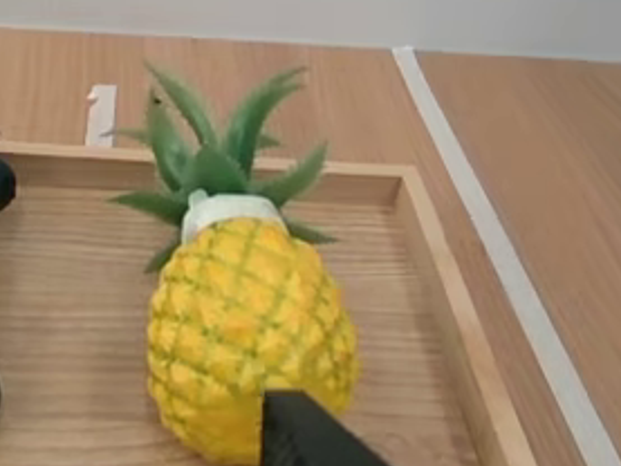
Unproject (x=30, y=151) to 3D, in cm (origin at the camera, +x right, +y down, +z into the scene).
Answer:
(-10.9, -3.2, 32.8)

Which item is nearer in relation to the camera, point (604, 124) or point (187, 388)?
point (187, 388)

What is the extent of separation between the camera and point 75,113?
0.400 metres

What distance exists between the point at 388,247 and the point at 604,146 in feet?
0.525

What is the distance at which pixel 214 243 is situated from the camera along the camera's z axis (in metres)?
0.242

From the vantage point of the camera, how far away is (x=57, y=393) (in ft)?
0.851

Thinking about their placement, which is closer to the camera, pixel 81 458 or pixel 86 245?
pixel 81 458

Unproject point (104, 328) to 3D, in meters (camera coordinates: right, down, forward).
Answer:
(-0.069, 0.032, 0.284)

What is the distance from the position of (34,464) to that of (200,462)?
0.155ft

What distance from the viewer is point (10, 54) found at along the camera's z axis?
0.435m

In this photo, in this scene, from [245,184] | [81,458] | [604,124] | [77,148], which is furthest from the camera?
[604,124]

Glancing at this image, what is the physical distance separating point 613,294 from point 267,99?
15.9cm

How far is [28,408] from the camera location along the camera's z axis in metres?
0.252

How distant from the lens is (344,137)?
1.374 ft

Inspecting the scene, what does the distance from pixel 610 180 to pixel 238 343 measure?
263 millimetres

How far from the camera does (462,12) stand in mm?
495

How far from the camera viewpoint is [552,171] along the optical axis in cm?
42.4

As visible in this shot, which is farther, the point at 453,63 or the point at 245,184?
the point at 453,63

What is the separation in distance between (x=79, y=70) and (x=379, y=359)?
0.759 feet

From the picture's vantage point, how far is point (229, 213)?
0.259 m

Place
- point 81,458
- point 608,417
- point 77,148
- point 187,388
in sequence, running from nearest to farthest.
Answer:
point 187,388 < point 81,458 < point 608,417 < point 77,148

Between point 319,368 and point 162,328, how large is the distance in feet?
0.140

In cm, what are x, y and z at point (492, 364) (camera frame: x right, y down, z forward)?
(5.4, 4.0, 28.0)
